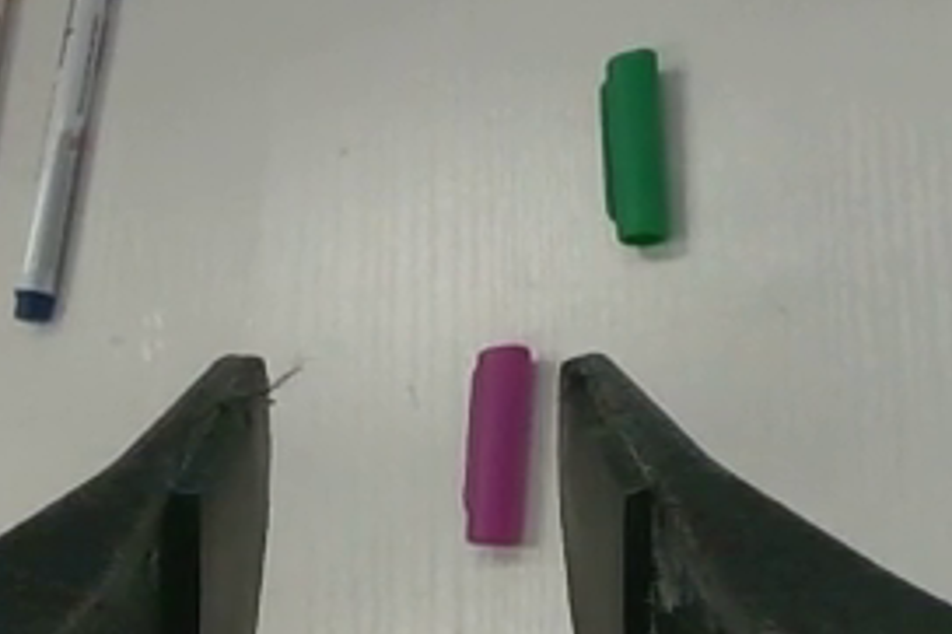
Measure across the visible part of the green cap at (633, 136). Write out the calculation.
Physical span ≈ 4.4 cm
Opposite edges: (630, 50), (638, 246)
Span in pixels = √((638 - 630)² + (246 - 50)²) = 196 px
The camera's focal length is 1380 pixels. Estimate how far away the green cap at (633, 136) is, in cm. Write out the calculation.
Distance = focal length · physical span / span in pixels = 1380 · 4.4 / 196 = 31.0 cm
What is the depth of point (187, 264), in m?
0.358
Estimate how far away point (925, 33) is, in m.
0.276
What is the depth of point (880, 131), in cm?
27.5
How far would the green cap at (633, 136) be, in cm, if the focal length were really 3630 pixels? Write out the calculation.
Distance = focal length · physical span / span in pixels = 3630 · 4.4 / 196 = 81.5 cm
